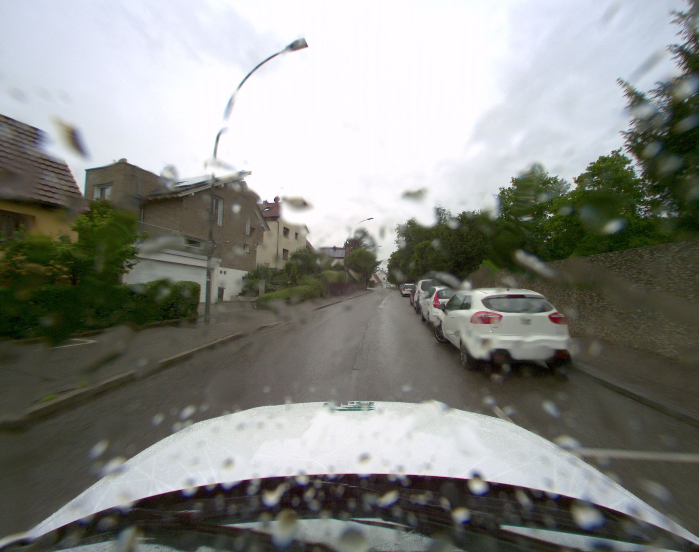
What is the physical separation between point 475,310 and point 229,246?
909 inches

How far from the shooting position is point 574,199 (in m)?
22.7

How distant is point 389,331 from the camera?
1039 centimetres

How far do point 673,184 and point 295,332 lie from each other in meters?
9.89

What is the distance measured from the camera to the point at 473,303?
584 cm

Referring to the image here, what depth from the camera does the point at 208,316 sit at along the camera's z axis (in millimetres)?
11496

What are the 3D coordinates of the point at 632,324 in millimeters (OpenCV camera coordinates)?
(6265, 1066, 7100)

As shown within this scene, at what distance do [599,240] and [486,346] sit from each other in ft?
70.6

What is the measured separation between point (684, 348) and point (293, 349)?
762 cm

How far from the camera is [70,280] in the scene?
981 cm

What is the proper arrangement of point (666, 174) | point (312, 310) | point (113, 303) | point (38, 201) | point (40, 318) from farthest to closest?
point (312, 310) > point (38, 201) > point (113, 303) > point (40, 318) > point (666, 174)

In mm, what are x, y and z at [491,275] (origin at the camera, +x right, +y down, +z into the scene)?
(7924, -4, 17789)

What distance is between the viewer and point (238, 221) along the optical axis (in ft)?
86.0

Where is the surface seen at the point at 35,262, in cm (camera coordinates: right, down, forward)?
(-887, -38, 876)

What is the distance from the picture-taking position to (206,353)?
284 inches

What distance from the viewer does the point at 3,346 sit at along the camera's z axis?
23.7ft

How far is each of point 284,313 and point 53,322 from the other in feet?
30.5

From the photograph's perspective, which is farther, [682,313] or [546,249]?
[546,249]

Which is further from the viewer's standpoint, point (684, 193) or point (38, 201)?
point (38, 201)

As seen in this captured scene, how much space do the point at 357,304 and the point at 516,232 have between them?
2143 cm

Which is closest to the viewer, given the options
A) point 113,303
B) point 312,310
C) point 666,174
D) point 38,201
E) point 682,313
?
point 682,313

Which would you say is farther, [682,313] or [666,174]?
[666,174]

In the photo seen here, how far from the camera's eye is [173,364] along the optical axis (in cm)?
601
